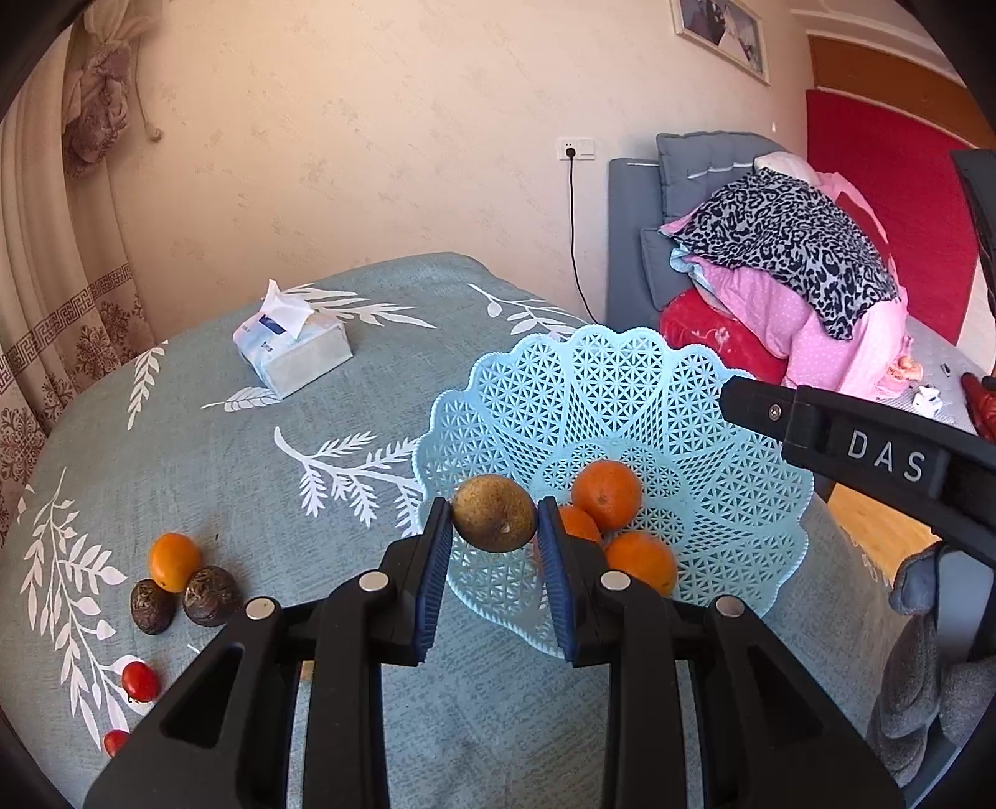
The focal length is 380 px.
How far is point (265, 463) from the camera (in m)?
0.261
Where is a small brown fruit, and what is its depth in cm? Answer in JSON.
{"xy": [212, 597], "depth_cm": 15.6}
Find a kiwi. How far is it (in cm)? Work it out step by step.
Pixel: (492, 509)
Endpoints: (491, 474), (496, 553)
Size in the image = sqrt((496 - 491)^2 + (553 - 474)^2) = 79 px
True size ≈ 2.5 cm
Distance from the camera = focal length * true size / size in the image = 380 * 2.5 / 79 = 12.0 cm
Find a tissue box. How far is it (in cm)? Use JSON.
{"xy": [285, 361], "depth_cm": 31.1}
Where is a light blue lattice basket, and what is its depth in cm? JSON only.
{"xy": [544, 408], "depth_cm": 26.2}
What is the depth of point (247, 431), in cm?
28.8
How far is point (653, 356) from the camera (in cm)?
25.1
